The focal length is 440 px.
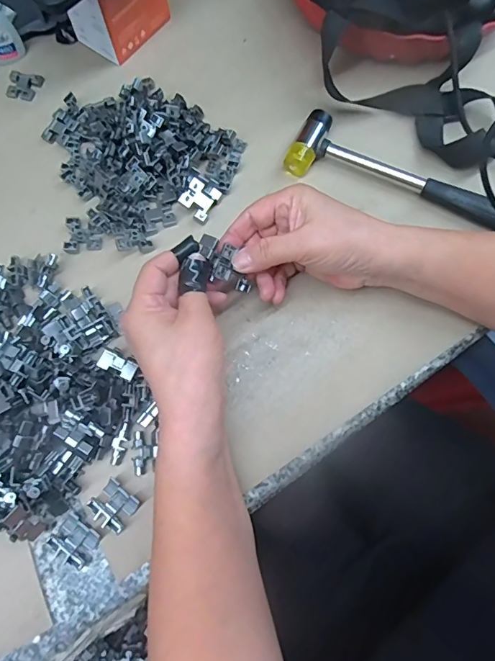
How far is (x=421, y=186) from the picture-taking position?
0.378m

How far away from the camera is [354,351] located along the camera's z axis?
34.7 centimetres

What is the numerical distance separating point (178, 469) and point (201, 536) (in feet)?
0.134

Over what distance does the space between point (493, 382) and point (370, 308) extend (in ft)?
1.055

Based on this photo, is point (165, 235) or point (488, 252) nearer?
point (488, 252)

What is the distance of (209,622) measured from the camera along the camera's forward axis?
251 millimetres

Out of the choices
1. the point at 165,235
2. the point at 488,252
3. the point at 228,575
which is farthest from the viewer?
the point at 165,235

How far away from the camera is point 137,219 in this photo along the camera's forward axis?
37.2 cm

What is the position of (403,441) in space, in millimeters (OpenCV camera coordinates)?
(174, 123, 507)

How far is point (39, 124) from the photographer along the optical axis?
409mm

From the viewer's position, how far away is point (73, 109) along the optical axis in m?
0.410

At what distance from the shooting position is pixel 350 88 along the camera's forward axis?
1.503ft

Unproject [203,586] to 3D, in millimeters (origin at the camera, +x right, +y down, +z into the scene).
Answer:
(-26, 145, 257)

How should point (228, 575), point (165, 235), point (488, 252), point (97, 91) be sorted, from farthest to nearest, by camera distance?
point (97, 91)
point (165, 235)
point (488, 252)
point (228, 575)

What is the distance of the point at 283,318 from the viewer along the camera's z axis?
1.159 feet

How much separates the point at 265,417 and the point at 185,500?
0.313 ft

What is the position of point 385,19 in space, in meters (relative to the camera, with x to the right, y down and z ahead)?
(0.118, -0.267, 0.366)

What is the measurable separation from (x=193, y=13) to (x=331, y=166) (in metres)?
0.253

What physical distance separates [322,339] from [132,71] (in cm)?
33.6

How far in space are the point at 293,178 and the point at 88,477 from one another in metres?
0.302

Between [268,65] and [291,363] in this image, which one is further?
[268,65]

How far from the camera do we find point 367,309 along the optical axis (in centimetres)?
35.6

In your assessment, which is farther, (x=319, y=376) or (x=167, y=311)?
(x=319, y=376)
